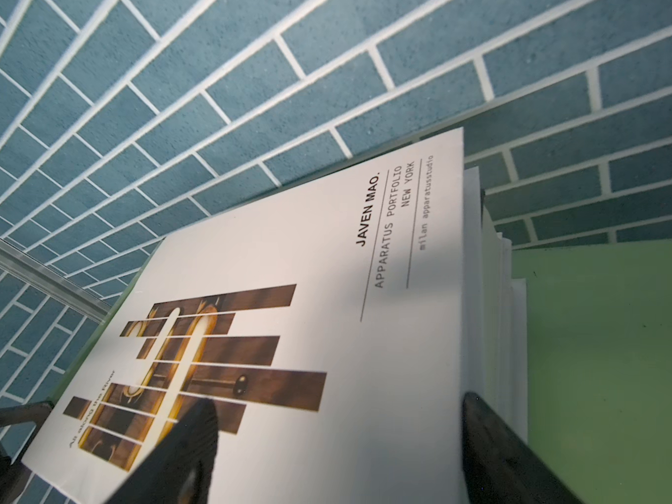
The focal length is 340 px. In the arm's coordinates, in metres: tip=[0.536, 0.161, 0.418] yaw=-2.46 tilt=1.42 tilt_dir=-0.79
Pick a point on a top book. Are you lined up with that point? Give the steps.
Top book: at (289, 311)
Spot straight below the gripper: (350, 431)
Offset right in the image ≈ -0.031 m
Offset up in the image ≈ 0.056 m
Image right, in the arm's axes = (cos(yaw), sin(yaw)) = (cos(-2.46), sin(-2.46)) = (-0.777, -0.630)
Image up, in the arm's axes = (-sin(yaw), cos(yaw)) = (0.630, -0.777)
Move = offset right × image right + offset up × image up = -0.031 × (-0.777, -0.630) + 0.056 × (0.630, -0.777) = (0.059, -0.024) m
Target = tip + move = (0.536, 0.161) + (0.059, -0.024) = (0.595, 0.137) m
Length of the move = √(0.059² + (-0.024)²) = 0.064 m
Lined up (within 0.02 m)? 0.064 ≥ 0.02, so no
